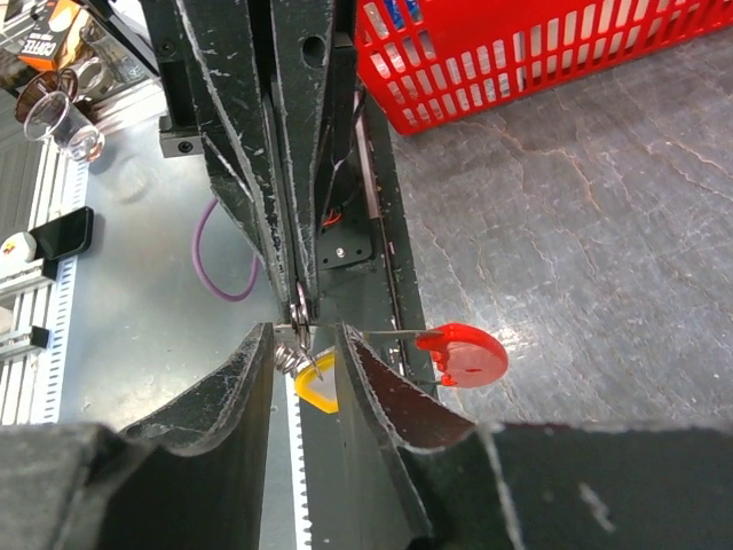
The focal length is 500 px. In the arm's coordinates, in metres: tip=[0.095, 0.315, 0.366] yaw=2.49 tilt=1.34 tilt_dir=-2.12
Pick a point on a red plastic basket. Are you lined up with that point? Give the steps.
Red plastic basket: pixel (458, 56)
Going straight down, the gripper lands at: (310, 339)
Error right in the picture ≈ 0.059 m
Error up in the picture ≈ 0.334 m
Picture right, in the arm's axes = (cos(yaw), sin(yaw)) = (cos(2.49), sin(2.49)) = (-0.795, 0.606)
Picture up, in the arm's axes = (-sin(yaw), cos(yaw)) = (-0.606, -0.795)
Move = error right × picture right + error up × picture up = 0.059 × (-0.795, 0.606) + 0.334 × (-0.606, -0.795) = (-0.249, -0.230) m
Goal = tip + move = (0.095, 0.315) + (-0.249, -0.230) = (-0.154, 0.085) m
Distance to move = √((-0.249)² + (-0.230)²) = 0.339 m
Lined up (within 0.02 m)? 0.339 ≥ 0.02, so no
